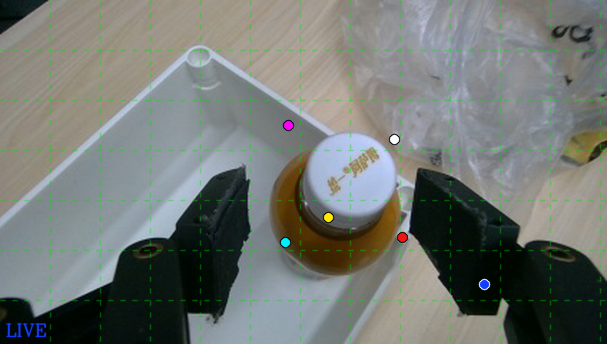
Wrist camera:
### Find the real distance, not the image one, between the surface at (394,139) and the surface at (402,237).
Roughly 115 millimeters.

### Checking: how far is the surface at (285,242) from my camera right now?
Roughly 134 millimeters.

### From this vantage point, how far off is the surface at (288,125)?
Roughly 227 millimeters.

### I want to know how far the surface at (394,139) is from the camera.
Roughly 272 millimeters.

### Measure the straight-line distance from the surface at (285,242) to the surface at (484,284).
Roughly 80 millimeters.

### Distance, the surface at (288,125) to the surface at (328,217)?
Roughly 135 millimeters.

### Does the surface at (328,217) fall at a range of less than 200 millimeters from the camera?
Yes.

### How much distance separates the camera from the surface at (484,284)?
Roughly 71 millimeters.

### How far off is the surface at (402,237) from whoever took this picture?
Roughly 181 millimeters.

